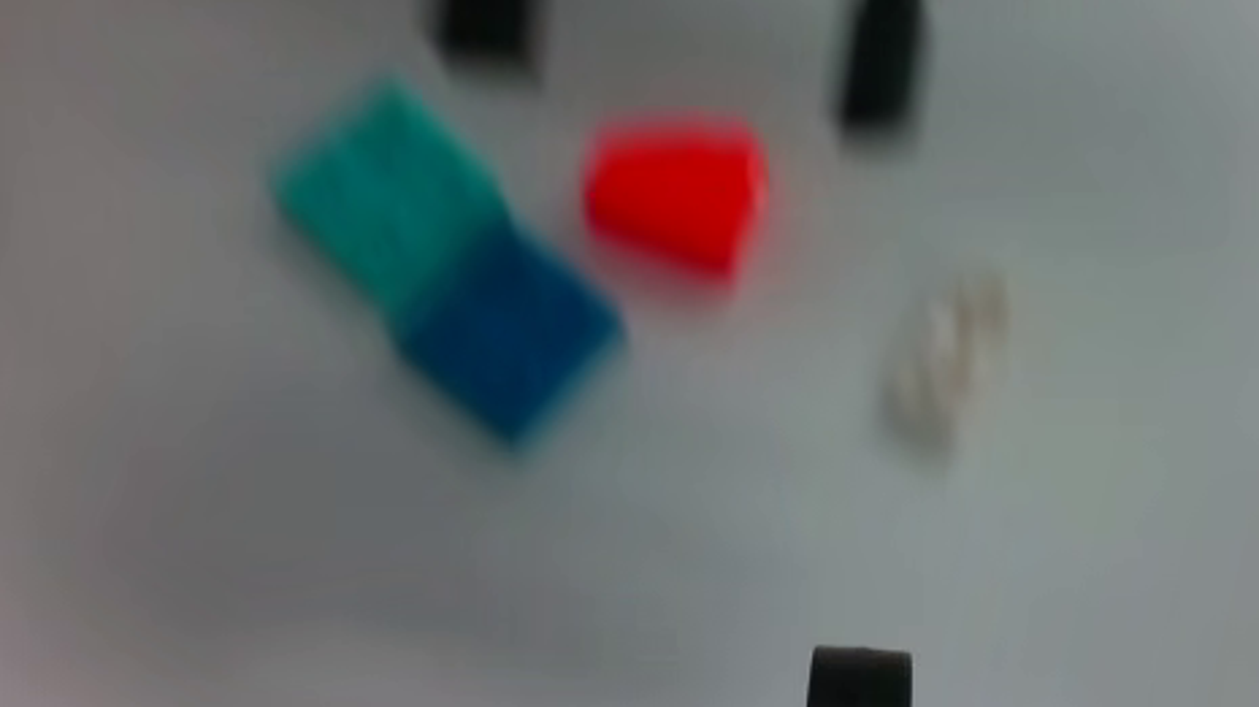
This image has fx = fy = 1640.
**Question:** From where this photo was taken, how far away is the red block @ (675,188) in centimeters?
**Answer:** 32 centimetres

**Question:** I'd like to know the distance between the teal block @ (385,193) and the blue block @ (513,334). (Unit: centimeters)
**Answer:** 4 centimetres

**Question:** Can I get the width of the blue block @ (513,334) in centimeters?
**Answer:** 3 centimetres

